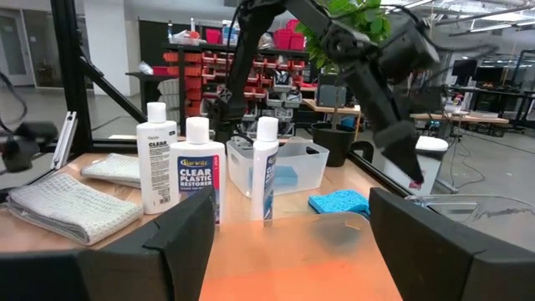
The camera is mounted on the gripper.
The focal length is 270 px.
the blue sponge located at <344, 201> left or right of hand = right
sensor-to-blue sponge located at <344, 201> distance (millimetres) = 497
